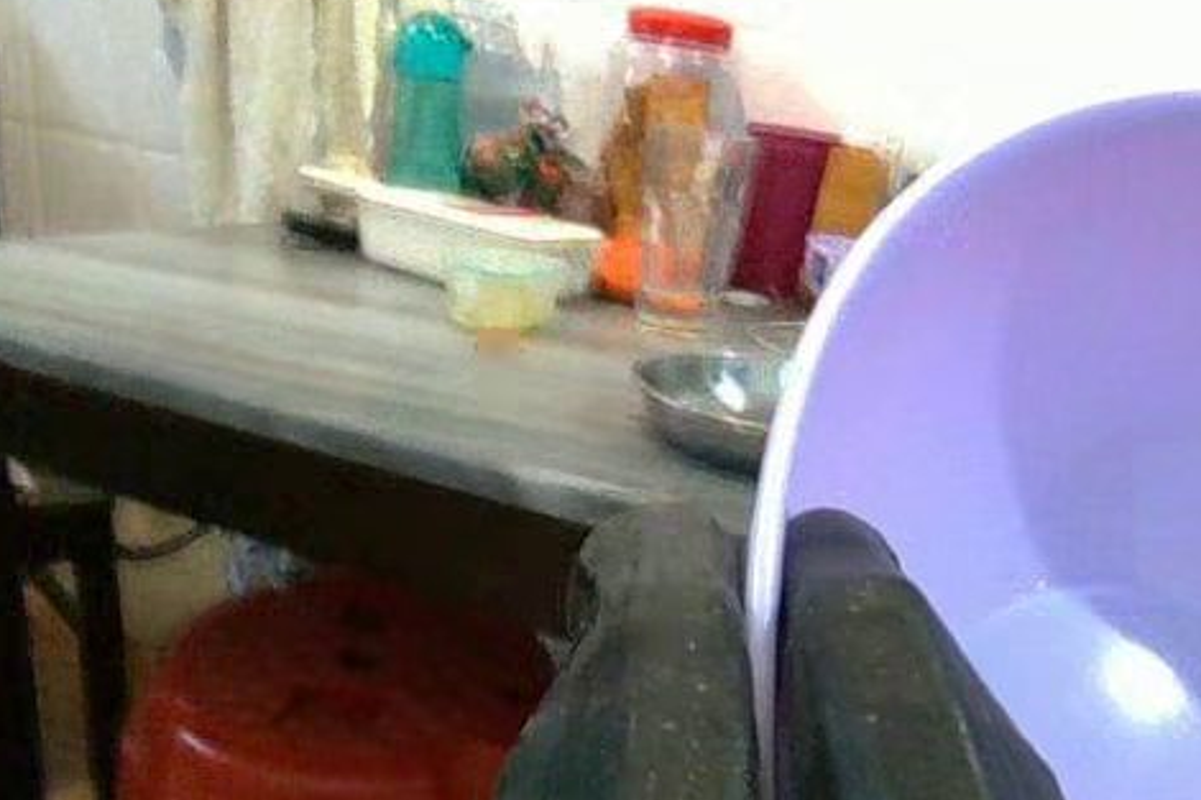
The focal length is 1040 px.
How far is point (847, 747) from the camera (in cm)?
6.3
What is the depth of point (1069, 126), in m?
0.10
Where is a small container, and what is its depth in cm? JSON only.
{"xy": [502, 292], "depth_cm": 70.0}
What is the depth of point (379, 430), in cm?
49.0
